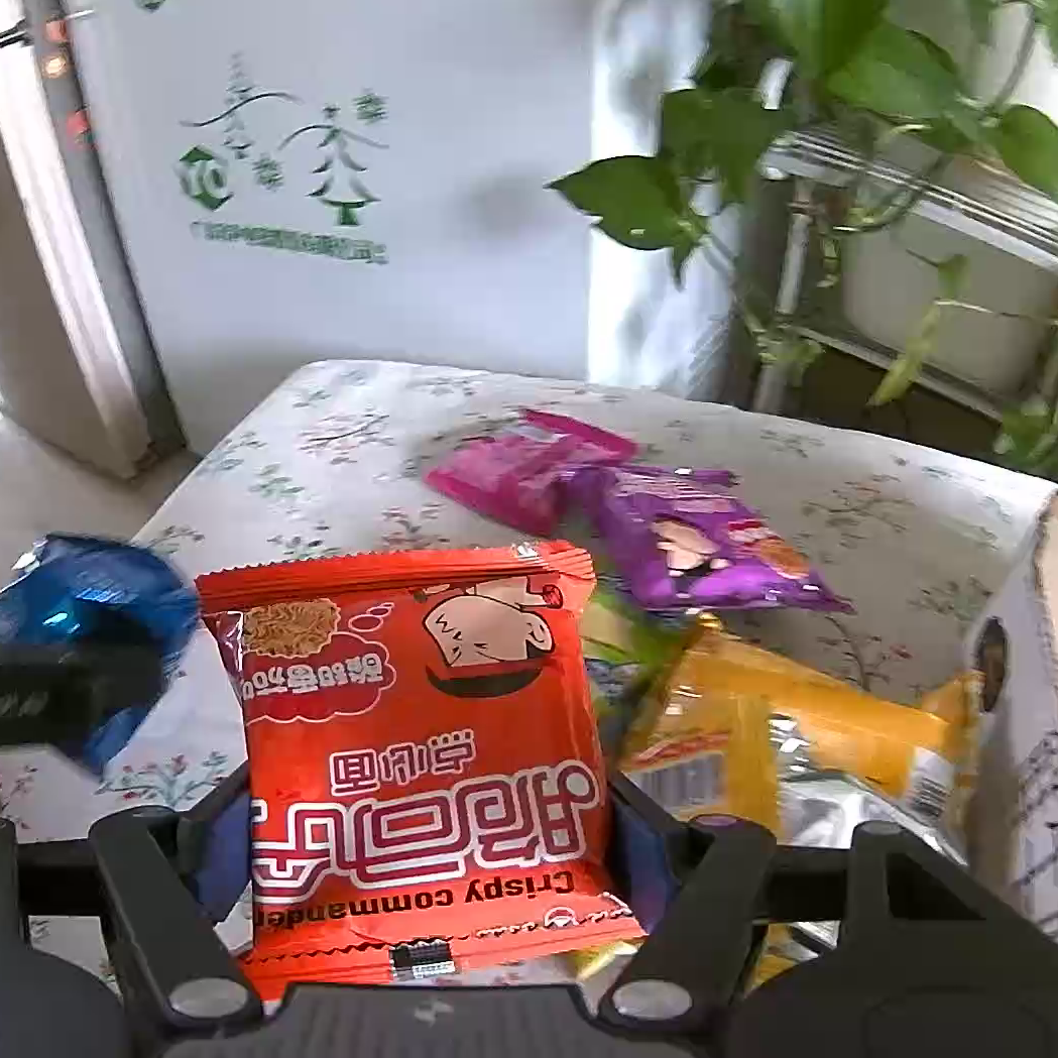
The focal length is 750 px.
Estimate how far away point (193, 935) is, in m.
0.066
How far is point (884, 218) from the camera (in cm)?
27.7
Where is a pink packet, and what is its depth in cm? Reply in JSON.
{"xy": [512, 474], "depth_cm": 34.8}
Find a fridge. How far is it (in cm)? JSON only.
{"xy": [8, 133], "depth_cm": 51.9}
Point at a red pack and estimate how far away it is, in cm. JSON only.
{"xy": [423, 747], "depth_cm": 12.2}
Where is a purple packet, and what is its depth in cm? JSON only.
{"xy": [686, 548], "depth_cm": 26.3}
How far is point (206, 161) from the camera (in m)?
0.494
